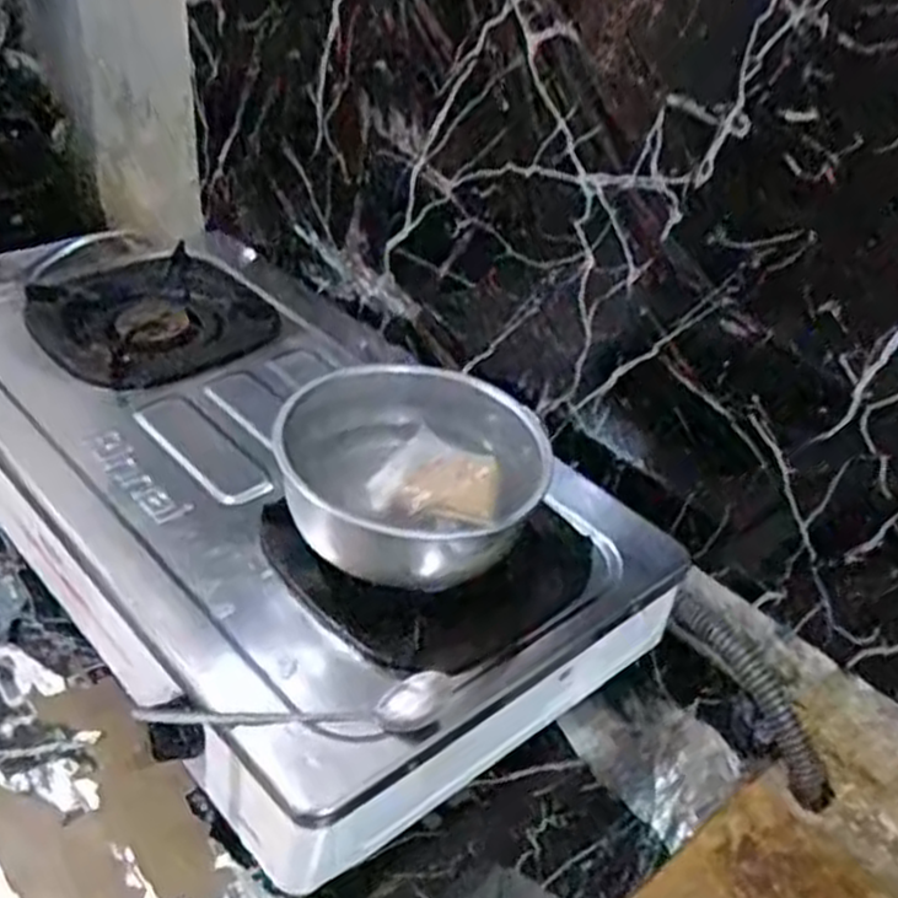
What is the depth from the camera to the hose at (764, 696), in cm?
74.0
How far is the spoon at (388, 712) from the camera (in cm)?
59.3
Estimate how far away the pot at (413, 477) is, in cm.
67.6
